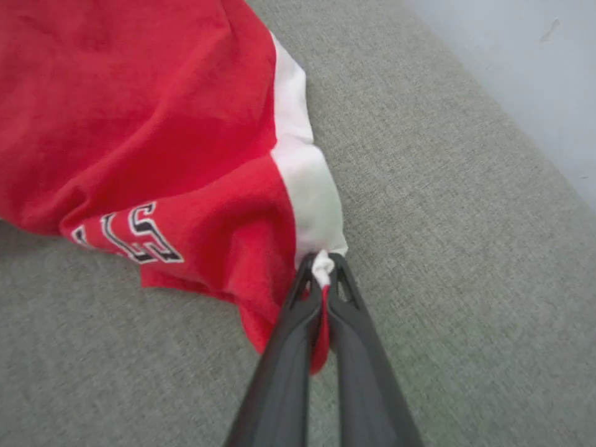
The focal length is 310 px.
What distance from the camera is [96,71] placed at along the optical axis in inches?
5.33

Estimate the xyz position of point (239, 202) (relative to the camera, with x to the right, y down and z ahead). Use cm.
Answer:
(-1.7, -0.6, 9.4)

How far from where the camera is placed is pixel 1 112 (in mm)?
122

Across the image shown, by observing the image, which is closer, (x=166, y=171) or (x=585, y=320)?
(x=166, y=171)

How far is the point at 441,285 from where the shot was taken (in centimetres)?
14.5

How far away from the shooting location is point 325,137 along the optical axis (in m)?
0.165

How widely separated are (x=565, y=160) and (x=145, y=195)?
1.189 ft

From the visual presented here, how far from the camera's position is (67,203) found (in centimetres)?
11.8

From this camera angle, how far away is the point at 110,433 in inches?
4.53

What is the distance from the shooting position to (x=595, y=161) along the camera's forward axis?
0.829ft

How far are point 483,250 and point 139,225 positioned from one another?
0.159 meters

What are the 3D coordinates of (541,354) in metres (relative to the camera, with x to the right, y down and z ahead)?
(0.120, 0.065, 0.139)

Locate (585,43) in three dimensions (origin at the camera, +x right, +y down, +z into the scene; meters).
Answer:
(0.230, -0.145, 0.217)

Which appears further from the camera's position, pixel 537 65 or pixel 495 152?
pixel 537 65

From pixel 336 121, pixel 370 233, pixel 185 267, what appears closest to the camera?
pixel 185 267

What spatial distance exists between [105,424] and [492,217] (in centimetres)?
20.2

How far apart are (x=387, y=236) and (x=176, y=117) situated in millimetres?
108

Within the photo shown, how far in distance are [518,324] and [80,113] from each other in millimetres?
219

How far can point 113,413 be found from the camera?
117 millimetres

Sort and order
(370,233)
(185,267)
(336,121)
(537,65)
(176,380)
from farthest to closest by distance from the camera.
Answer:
(537,65), (336,121), (370,233), (176,380), (185,267)

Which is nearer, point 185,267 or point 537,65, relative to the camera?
point 185,267

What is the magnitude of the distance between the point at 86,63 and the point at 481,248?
0.207 metres

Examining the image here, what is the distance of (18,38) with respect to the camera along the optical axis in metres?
0.132
